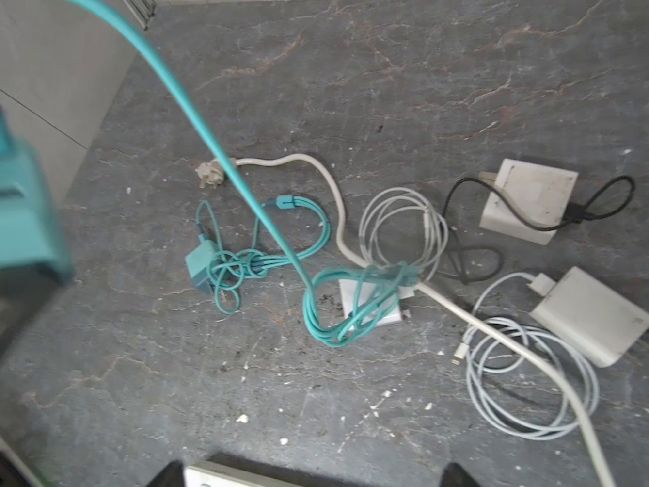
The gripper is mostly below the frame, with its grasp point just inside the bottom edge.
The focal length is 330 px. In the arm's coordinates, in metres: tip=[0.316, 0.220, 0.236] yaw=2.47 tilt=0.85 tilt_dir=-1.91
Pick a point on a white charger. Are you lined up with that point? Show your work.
White charger: pixel (527, 201)
Spot straight below the gripper: (397, 426)
Error right in the image ~ 0.124 m
Error up in the image ~ 0.167 m
Image right, in the arm's axes = (cos(yaw), sin(yaw)) = (cos(2.47), sin(2.47)) = (-0.783, 0.622)
Image up, in the arm's axes = (-sin(yaw), cos(yaw)) = (-0.622, -0.783)
Move = error right * image right + error up * image up = 0.124 * (-0.783, 0.622) + 0.167 * (-0.622, -0.783) = (-0.201, -0.054) m
New position = tip + move = (0.316, 0.220) + (-0.201, -0.054) = (0.115, 0.166) m
Length of the move = sqrt((-0.201)**2 + (-0.054)**2) = 0.208 m
Lined up (within 0.02 m)? 0.208 >= 0.02, so no
